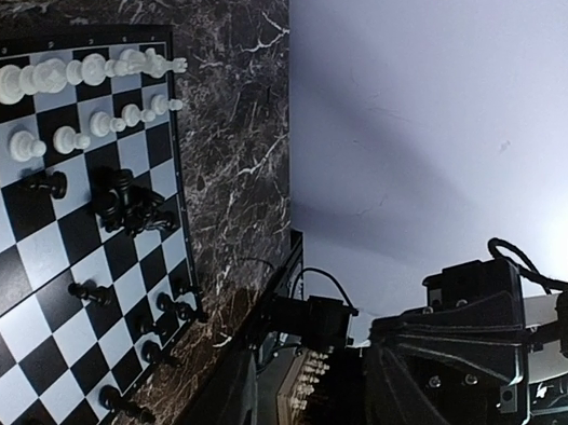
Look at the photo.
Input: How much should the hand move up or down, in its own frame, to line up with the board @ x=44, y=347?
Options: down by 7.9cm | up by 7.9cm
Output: down by 7.9cm
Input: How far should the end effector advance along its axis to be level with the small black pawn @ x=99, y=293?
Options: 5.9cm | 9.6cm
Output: 9.6cm
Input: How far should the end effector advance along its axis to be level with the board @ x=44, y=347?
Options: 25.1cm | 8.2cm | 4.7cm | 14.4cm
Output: 4.7cm
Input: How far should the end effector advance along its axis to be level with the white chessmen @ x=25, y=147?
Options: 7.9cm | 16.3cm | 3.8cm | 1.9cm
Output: 7.9cm
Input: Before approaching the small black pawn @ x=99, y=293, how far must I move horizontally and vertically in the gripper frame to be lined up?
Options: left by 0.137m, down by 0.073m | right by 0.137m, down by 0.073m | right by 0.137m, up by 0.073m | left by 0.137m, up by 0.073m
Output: left by 0.137m, down by 0.073m
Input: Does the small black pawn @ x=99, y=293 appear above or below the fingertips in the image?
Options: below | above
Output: above
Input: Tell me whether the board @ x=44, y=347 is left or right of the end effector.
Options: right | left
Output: left
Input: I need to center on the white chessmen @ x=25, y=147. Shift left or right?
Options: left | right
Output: left
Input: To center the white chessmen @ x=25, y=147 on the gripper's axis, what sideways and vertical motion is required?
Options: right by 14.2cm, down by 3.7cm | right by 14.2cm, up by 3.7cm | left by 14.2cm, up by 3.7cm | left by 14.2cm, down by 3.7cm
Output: left by 14.2cm, up by 3.7cm
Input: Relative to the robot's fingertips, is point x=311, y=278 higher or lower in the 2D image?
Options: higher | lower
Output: higher
